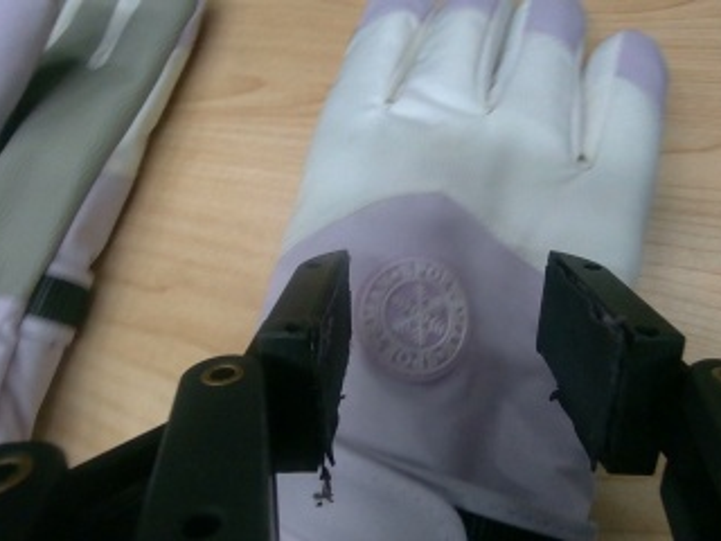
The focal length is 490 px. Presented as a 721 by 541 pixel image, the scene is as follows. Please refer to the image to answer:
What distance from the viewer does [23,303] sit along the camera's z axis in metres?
0.166

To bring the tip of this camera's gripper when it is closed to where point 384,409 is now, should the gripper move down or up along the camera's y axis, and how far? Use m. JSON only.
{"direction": "down", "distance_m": 0.021}

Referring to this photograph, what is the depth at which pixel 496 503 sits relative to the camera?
88mm

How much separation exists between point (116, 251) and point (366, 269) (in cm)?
12.7

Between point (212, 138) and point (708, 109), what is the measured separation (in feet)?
0.612

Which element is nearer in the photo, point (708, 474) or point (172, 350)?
point (708, 474)

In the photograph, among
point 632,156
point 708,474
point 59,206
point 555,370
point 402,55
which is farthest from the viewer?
point 59,206

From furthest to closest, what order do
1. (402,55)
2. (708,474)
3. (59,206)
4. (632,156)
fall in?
(59,206), (402,55), (632,156), (708,474)

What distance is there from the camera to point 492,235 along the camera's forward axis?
108mm

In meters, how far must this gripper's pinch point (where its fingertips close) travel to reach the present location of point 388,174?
0.036

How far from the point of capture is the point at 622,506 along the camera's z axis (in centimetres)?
12.6

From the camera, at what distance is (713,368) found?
0.064m

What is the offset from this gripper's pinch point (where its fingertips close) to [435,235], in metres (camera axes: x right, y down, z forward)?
(0.000, -0.014, -0.002)

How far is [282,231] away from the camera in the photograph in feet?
0.604

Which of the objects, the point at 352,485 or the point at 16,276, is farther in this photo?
the point at 16,276

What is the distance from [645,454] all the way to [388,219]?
7.2 centimetres

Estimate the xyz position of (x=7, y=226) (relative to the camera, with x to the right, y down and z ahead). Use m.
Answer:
(-0.119, -0.015, 0.175)

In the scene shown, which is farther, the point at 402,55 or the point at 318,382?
the point at 402,55

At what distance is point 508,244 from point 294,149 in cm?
11.5

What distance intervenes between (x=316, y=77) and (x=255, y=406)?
0.572 feet

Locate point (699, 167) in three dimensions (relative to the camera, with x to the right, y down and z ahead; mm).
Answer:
(112, -34, 153)

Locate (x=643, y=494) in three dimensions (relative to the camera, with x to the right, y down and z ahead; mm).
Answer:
(76, 60, 126)

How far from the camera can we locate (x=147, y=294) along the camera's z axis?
7.33 inches

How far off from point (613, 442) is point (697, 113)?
0.476 ft

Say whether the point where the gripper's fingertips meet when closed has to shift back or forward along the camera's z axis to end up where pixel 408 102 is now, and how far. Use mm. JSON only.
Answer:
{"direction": "forward", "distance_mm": 27}

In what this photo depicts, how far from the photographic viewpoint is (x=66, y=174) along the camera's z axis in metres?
0.181

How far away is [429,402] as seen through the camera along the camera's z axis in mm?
95
